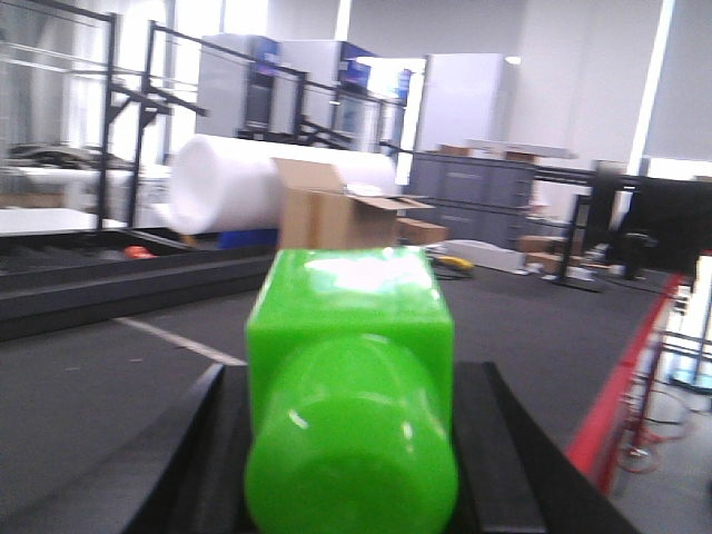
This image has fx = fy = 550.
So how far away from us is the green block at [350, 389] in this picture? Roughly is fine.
9 centimeters.
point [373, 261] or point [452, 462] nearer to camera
Point [452, 462].
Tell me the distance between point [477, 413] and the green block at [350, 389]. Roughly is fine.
3 centimeters.
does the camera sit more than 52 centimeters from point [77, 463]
Yes.
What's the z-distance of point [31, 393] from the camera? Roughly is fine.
82 centimeters.
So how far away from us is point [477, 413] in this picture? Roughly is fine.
11 centimeters.
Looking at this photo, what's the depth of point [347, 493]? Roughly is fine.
9 centimeters.
